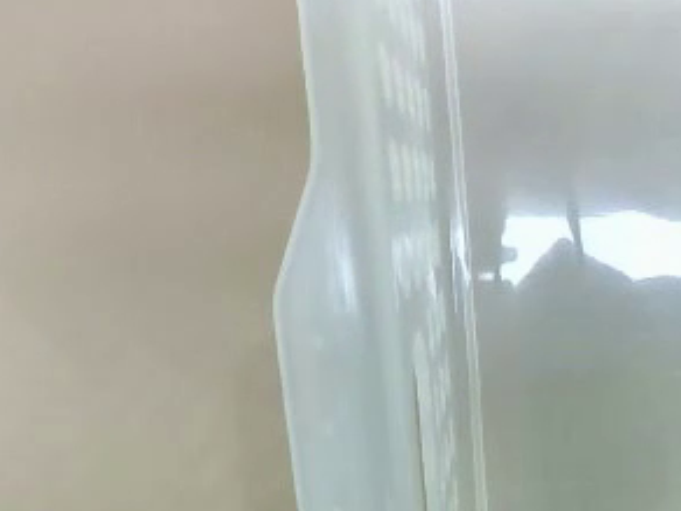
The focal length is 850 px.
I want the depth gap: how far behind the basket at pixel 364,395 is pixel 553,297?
0.079 metres
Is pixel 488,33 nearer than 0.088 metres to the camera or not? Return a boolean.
false
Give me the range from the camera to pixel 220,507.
0.189 metres
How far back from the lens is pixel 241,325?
0.183 metres
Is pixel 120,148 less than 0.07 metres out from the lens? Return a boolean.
false
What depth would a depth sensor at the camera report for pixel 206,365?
0.186 metres
